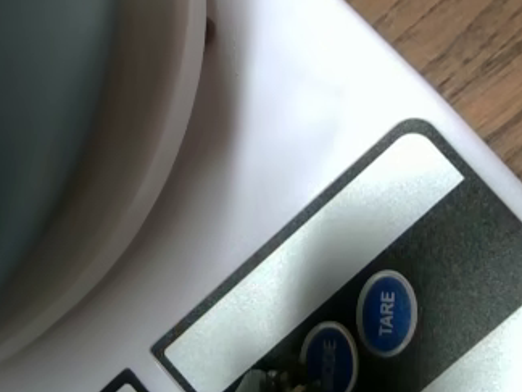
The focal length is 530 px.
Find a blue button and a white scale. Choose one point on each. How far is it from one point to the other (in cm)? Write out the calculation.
Blue button: at (387, 304), depth ≈ 9.6 cm
White scale: at (308, 92), depth ≈ 9.9 cm
Offset across the image ≈ 4.2 cm
Depth offset = 9.9 - 9.6 = 0.3 cm
Straight-line distance = √(offset across the image² + depth offset²) = √(4.2² + 0.3²) = 4.2 cm
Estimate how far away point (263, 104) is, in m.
0.10
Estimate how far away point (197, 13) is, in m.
0.09
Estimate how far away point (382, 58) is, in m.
0.10
